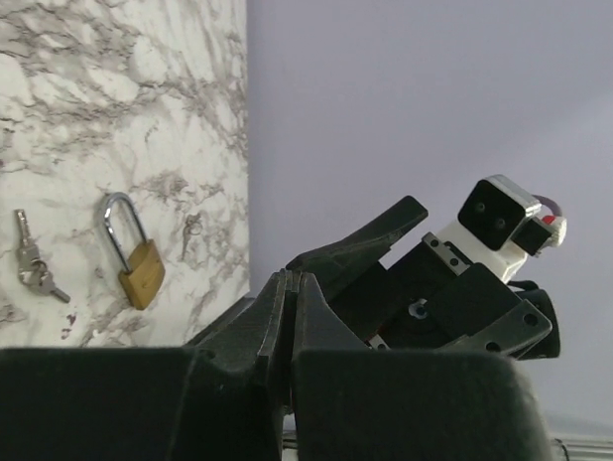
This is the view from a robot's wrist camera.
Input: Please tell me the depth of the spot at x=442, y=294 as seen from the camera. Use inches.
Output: 10.4 inches.
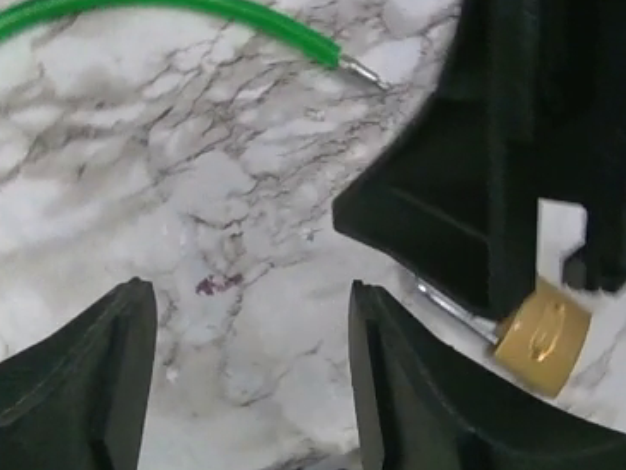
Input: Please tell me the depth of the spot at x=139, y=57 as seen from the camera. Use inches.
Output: 13.8 inches.
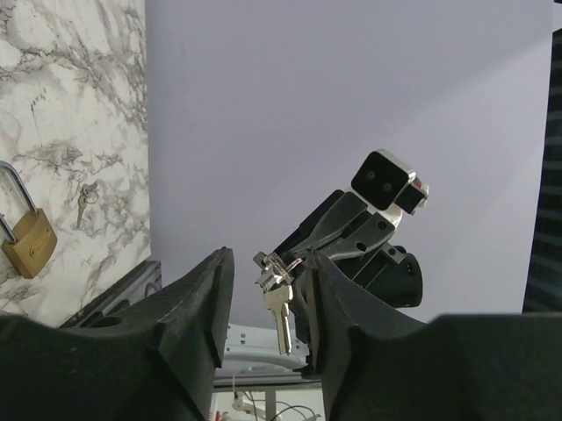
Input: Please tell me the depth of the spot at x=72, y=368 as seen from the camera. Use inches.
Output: 1.7 inches.
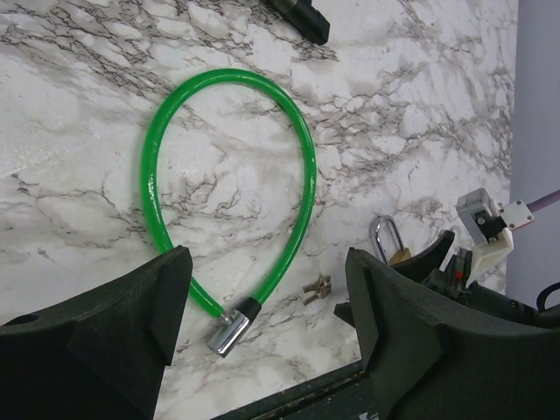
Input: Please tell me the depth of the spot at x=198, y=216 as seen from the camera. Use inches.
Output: 12.0 inches.
